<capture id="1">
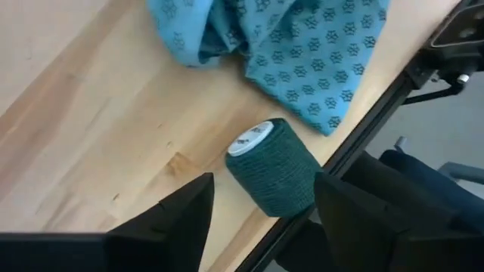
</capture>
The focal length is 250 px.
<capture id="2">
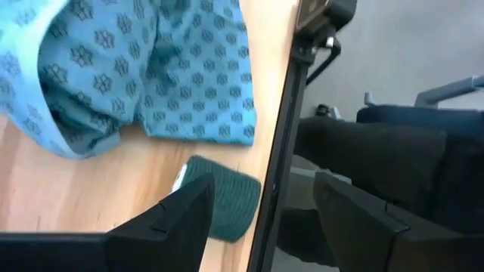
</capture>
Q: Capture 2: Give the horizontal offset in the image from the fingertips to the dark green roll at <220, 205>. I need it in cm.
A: left 2.5 centimetres
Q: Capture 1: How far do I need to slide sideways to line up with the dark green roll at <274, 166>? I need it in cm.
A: right 0.7 centimetres
